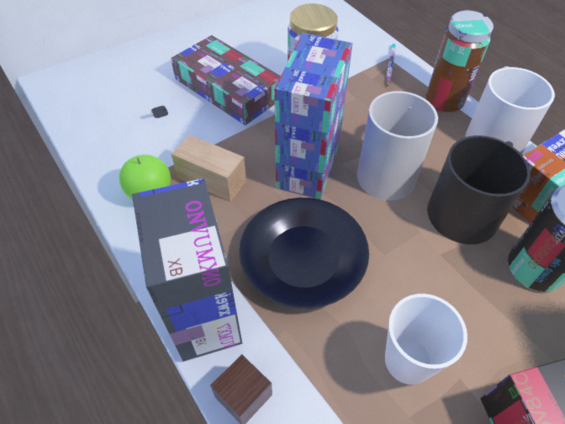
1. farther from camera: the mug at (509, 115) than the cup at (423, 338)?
yes
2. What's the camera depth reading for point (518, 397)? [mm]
Approximately 391 mm.
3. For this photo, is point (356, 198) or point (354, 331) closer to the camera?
Point (354, 331) is closer.
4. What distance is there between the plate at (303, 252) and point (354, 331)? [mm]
Straight line: 109 mm.
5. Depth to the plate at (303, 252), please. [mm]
The camera is 556 mm from the plate at (303, 252).
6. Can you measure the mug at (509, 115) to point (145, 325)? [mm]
Roughly 1082 mm.
